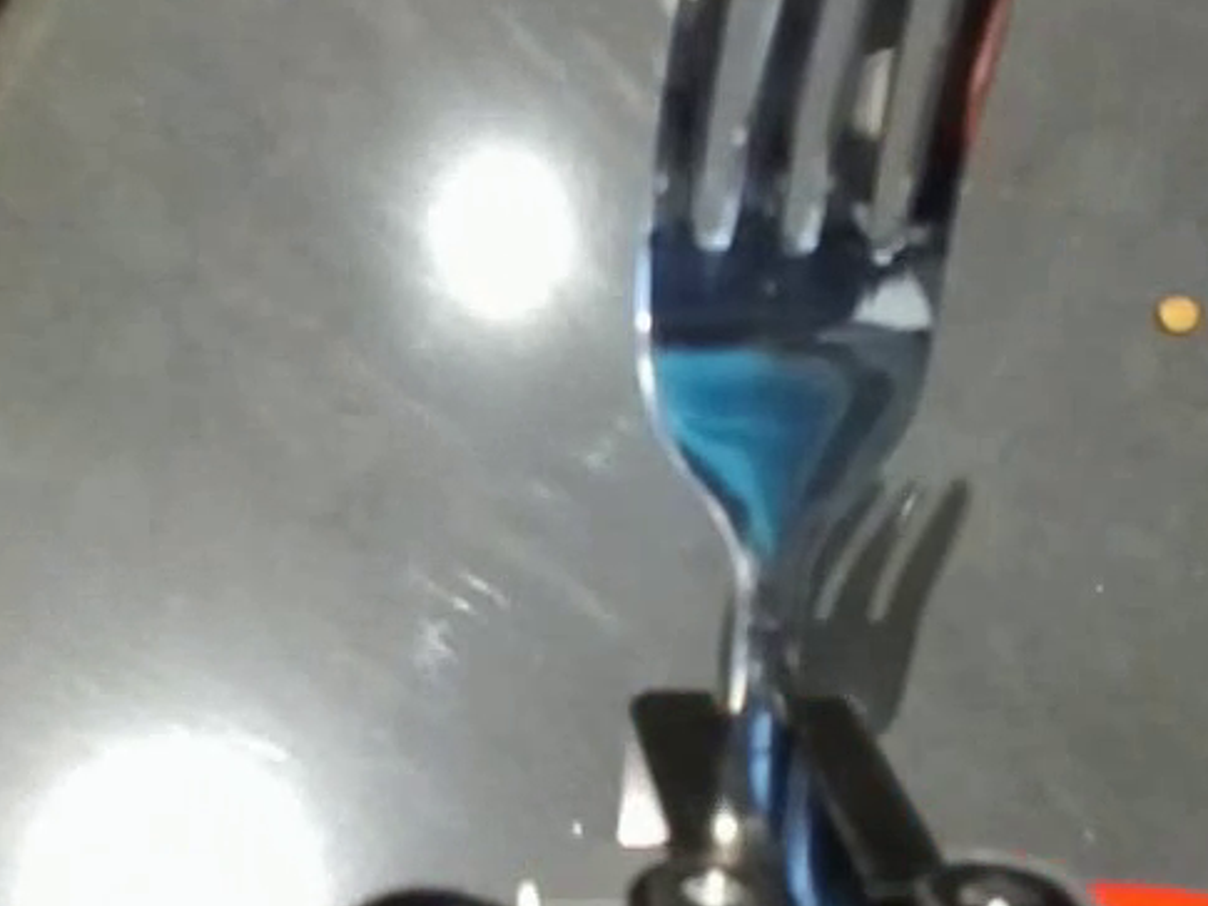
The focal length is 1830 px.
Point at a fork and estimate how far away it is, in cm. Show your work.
Pixel: (788, 314)
Edge pixels: (642, 243), (937, 309)
Span in pixels = √((937 − 642)² + (309 − 243)²) = 302 px
Physical span ≈ 2.5 cm
Distance from the camera = focal length × physical span ÷ span in pixels = 1830 × 2.5 ÷ 302 = 15.1 cm
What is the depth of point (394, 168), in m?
0.277
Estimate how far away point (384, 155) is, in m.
0.277
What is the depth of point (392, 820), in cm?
25.5
